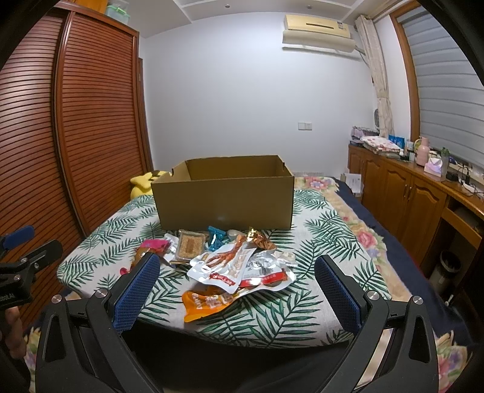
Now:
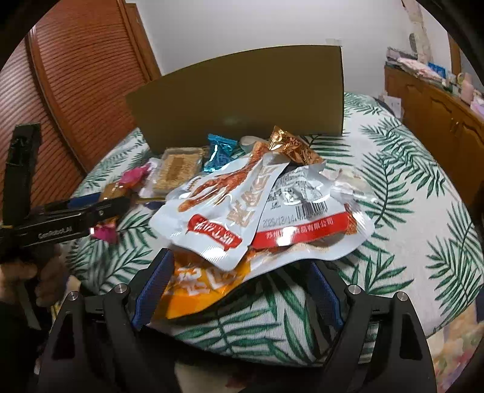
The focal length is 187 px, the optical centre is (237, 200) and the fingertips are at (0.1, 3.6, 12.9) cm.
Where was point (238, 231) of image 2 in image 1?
[233, 279]
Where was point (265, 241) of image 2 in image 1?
[245, 284]
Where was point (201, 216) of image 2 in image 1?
[215, 272]
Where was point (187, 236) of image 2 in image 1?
[210, 280]
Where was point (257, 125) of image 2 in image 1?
[236, 221]
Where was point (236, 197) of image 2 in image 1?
[231, 265]
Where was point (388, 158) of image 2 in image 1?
[318, 242]
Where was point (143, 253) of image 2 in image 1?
[174, 292]
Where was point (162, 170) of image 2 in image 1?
[181, 245]
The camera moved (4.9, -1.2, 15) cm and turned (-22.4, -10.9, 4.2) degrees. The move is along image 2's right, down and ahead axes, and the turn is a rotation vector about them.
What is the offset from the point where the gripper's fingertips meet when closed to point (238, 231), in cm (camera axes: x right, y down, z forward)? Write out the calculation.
Same point in image 1: (233, 279)
Lens distortion: small
Corrected for the turn = (233, 279) rotated by (22.4, 10.9, -4.2) degrees = (271, 201)
Shift in x = 271 - 238 = 33 px
Pixels from centre = 271 - 237 = 34 px
Depth = (focal length * move right - pixels from centre * move ahead) / shift = (187 * 4.9 - 34 * 15) / 33 = (916.3 - 510) / 33 = 406.3 / 33 = 12.3 cm
Right of the camera = (x - centre x) * depth / focal length = (238 - 237) * 12.3 / 187 = 0.1 cm
Down from the camera = (y - centre y) * depth / focal length = (231 - 200) * 12.3 / 187 = 2.0 cm
Offset = (right, down, depth) - fingertips = (0.1, 2.0, 12.3) - (0.1, 3.6, 12.9) = (0.0, -1.6, -0.6) cm
Would closing now pinch that exact spot? maybe
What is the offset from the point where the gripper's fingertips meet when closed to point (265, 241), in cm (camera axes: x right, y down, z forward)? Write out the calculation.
Same point in image 1: (245, 284)
Lens distortion: too large to triangulate
Depth by eye ~ 11.2 cm
Right of the camera = (x - centre x) * depth / focal length = (265 - 237) * 11.2 / 187 = 1.7 cm
Down from the camera = (y - centre y) * depth / focal length = (241 - 200) * 11.2 / 187 = 2.5 cm
Offset = (right, down, depth) - fingertips = (1.7, 2.5, 11.2) - (0.1, 3.6, 12.9) = (1.6, -1.1, -1.7) cm
Would closing now pinch that exact spot? maybe
